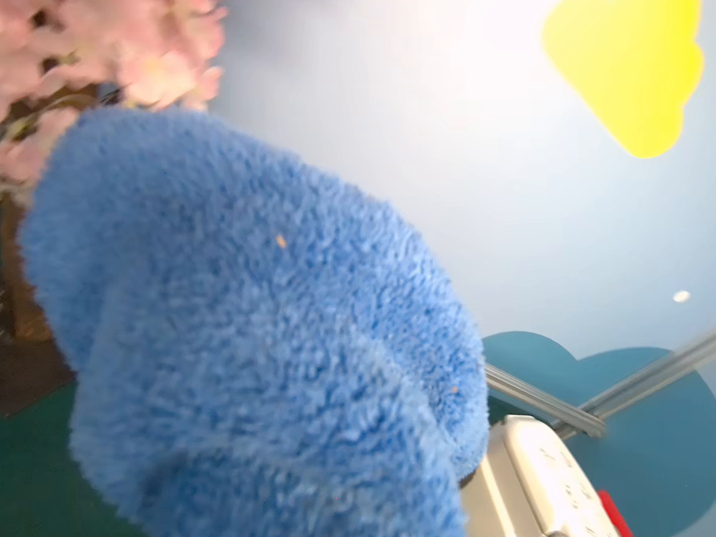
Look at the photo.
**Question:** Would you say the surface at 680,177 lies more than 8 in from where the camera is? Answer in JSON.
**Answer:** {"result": true}

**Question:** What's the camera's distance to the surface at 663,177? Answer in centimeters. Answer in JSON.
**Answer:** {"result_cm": 41.8}

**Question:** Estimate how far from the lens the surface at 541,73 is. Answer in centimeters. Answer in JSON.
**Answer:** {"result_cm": 36.2}

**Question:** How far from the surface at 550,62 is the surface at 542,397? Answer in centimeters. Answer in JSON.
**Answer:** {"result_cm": 60.4}

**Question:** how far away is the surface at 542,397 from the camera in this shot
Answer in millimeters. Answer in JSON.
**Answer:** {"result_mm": 690}

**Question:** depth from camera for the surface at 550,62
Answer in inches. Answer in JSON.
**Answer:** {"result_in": 14.0}

